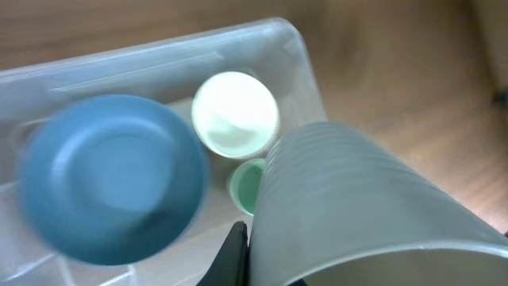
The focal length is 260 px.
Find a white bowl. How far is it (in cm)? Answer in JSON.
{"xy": [235, 110], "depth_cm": 40.9}
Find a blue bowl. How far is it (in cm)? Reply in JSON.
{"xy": [115, 170], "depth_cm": 34.8}
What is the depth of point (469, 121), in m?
0.632
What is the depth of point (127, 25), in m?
0.387
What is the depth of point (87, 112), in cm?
30.8
